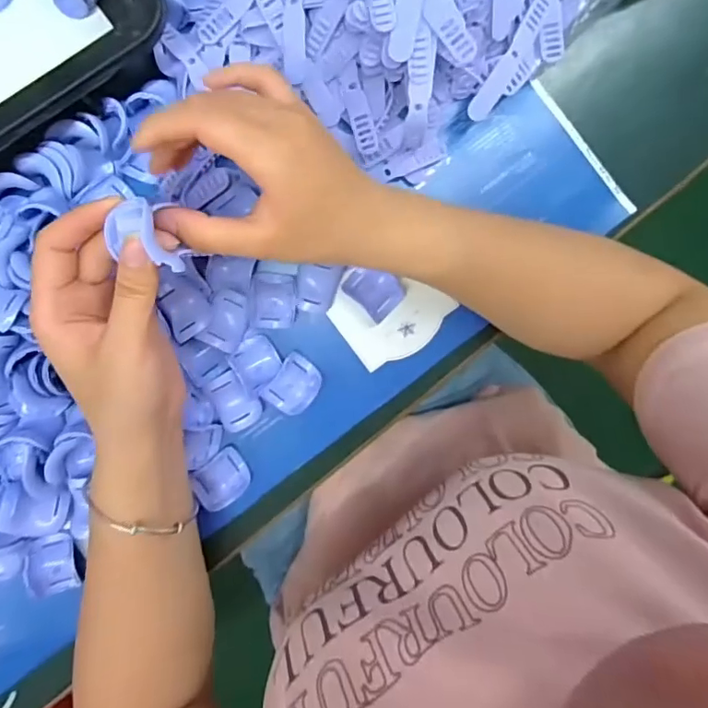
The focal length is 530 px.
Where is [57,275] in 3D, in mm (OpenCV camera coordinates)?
(-144, -39, 241)

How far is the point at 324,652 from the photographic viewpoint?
28.1 centimetres

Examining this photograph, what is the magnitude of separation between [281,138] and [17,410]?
253 mm

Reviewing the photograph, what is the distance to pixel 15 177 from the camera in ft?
1.02

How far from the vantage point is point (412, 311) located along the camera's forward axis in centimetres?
37.5

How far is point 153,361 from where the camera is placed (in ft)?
0.82

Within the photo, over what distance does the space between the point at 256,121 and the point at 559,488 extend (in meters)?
0.23

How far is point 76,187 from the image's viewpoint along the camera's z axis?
1.021 ft

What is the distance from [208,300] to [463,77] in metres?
0.23

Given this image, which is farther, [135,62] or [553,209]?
[553,209]

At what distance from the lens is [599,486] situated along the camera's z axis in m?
0.28

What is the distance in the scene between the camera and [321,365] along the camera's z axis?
37.5 cm

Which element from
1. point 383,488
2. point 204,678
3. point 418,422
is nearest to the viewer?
point 204,678

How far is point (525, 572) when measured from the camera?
25.7 cm

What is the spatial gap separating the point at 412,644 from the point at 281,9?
14.01 inches

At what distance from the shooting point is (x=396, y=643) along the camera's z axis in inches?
10.43

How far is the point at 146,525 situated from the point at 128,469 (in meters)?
0.03

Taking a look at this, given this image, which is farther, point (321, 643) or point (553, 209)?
point (553, 209)

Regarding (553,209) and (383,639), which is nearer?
(383,639)

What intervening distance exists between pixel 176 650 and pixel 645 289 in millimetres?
345

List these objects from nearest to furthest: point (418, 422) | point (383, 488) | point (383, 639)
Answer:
point (383, 639)
point (383, 488)
point (418, 422)

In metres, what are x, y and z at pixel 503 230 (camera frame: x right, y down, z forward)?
(0.081, -0.070, 0.289)

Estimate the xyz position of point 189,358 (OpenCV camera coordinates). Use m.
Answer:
(-0.112, 0.000, 0.350)
